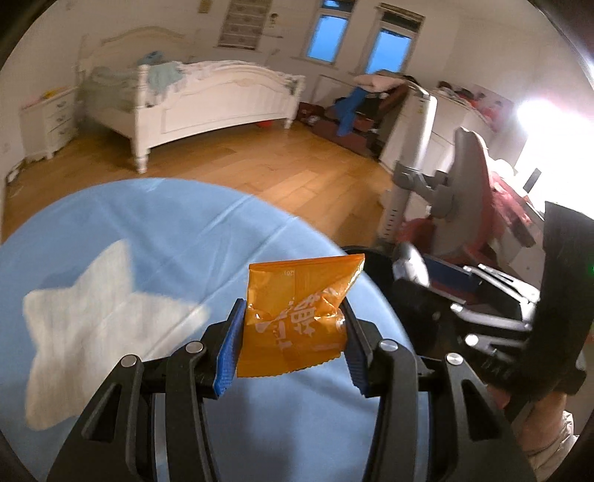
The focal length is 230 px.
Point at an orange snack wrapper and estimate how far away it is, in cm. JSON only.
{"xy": [297, 313], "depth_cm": 10.0}
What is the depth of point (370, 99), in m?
2.043
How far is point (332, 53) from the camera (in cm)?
248.7
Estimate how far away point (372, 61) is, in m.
2.289
